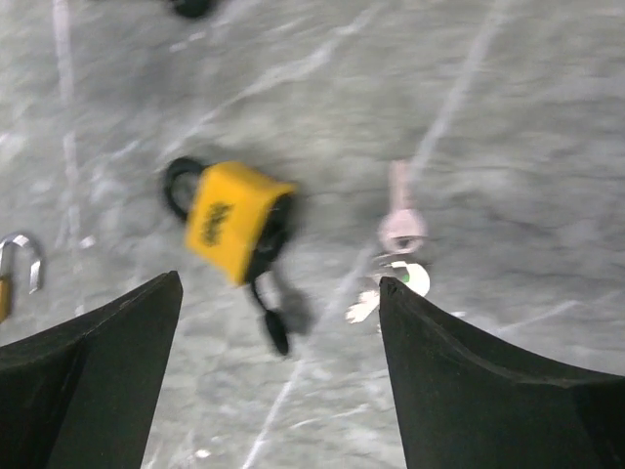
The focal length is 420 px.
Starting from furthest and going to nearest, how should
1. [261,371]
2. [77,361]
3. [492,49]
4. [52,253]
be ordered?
1. [52,253]
2. [261,371]
3. [492,49]
4. [77,361]

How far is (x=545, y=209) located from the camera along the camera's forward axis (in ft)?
0.571

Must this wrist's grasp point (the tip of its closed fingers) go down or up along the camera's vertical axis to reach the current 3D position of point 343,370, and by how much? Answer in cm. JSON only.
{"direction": "down", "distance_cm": 5.0}

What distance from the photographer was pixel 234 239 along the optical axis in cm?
18.0

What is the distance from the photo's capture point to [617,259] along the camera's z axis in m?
0.171

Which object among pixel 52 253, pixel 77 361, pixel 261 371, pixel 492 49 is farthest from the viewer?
pixel 52 253

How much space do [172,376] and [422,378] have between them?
0.614 feet

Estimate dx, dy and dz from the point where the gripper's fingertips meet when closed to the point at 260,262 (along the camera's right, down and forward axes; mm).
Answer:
(-11, -5, 41)

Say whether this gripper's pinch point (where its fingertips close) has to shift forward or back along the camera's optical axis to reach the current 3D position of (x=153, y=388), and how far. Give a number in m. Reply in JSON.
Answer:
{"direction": "back", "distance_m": 0.027}

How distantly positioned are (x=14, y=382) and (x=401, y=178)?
0.157 metres

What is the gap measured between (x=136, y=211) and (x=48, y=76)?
0.285 feet

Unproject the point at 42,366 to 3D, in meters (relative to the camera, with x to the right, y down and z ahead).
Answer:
(-0.045, 0.022, 0.068)

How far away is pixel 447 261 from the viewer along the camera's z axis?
0.188 meters

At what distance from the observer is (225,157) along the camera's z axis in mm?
204

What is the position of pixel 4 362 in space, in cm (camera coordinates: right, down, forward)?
(-5.2, 2.2, 6.9)

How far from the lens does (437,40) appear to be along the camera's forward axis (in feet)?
0.559

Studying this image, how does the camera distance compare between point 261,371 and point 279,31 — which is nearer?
point 279,31

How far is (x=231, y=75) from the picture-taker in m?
0.194

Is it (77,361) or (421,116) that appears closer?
(77,361)

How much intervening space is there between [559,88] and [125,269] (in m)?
0.225

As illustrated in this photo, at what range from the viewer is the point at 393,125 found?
0.596 ft

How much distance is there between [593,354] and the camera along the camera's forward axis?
182 mm

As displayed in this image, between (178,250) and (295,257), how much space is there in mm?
65

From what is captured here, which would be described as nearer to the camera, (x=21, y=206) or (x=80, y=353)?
(x=80, y=353)

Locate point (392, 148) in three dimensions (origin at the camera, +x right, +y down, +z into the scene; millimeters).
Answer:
(34, -37, 184)

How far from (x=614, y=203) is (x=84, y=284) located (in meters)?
0.267

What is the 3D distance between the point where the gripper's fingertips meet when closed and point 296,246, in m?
0.058
